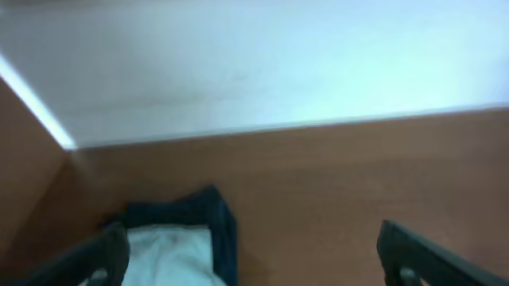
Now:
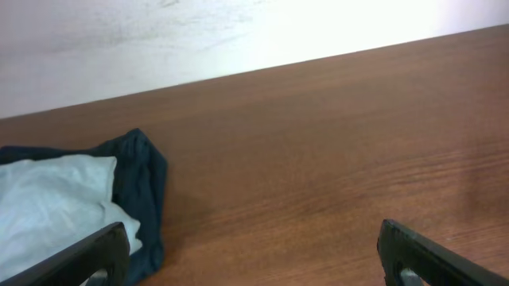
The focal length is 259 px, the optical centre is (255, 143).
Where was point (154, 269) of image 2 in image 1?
out of view
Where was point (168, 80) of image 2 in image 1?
[229, 127]
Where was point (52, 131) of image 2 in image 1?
[143, 168]
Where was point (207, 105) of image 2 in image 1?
[263, 162]
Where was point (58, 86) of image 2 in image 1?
[144, 126]
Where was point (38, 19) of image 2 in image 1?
[139, 83]
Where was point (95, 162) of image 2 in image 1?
[200, 237]
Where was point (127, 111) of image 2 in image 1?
[198, 156]
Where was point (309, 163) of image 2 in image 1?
[341, 242]
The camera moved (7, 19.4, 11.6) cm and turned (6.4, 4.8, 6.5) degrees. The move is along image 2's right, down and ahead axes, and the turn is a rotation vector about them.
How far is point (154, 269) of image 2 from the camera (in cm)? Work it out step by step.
In image 1: out of view, so can't triangulate
Estimated depth ≈ 24.0 cm
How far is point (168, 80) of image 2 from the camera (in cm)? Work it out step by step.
In image 1: (229, 127)
Lens distortion: small
Without the rotation = (229, 127) rotated by (-6.4, -4.8, -6.5) degrees = (207, 160)
Disparity in y = 160 − 80 = 80 px
Pixels from centre = 160 − 143 = 17 px
Depth = (focal length × move down − pixels from centre × move ahead) / disparity = (259 × 19.4 − 17 × 11.6) / 80 = (5024.6 − 197.2) / 80 = 4827.4 / 80 = 60.3 cm
